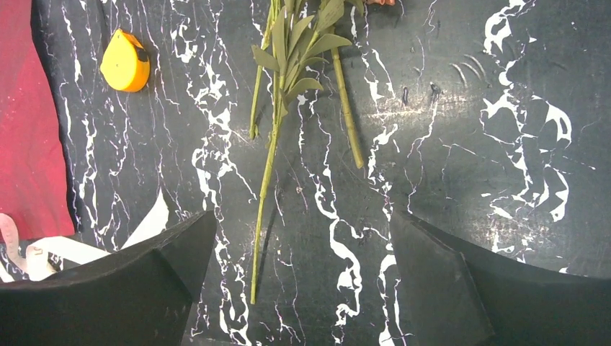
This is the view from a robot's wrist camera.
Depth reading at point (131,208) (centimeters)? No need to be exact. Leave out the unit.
39
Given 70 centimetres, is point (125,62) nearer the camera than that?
Yes.
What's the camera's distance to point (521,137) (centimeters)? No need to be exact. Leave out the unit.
22
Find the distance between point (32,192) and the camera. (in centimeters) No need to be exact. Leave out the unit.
47
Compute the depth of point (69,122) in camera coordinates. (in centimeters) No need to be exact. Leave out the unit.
42
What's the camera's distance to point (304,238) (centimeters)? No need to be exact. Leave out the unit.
29
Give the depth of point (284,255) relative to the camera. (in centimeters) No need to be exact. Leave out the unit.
30
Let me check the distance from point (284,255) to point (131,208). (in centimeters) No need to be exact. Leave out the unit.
22
